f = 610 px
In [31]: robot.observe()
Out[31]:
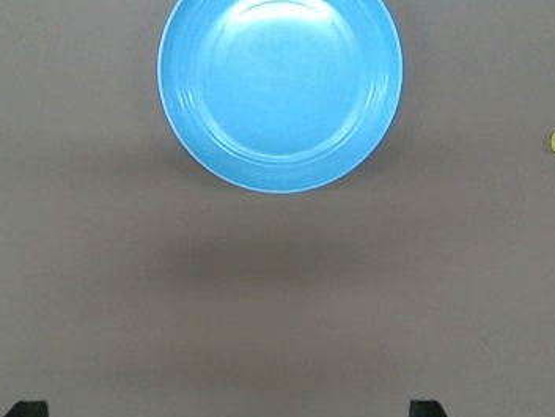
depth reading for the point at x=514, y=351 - 59.0 centimetres
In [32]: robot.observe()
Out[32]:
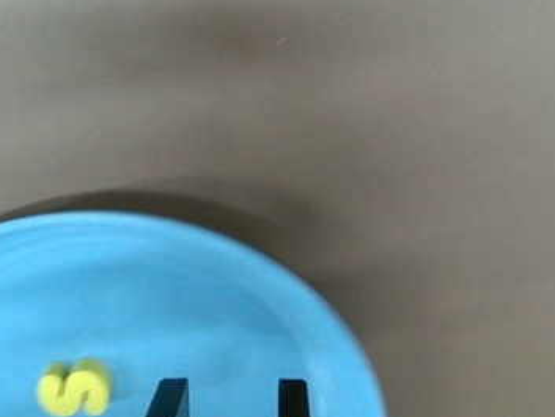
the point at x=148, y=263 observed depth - 21.0 centimetres
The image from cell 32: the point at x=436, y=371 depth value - 24.6 centimetres
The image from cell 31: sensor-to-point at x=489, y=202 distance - 54.8 centimetres
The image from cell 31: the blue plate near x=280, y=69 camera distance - 50.6 centimetres
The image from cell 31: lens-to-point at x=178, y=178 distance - 53.7 centimetres
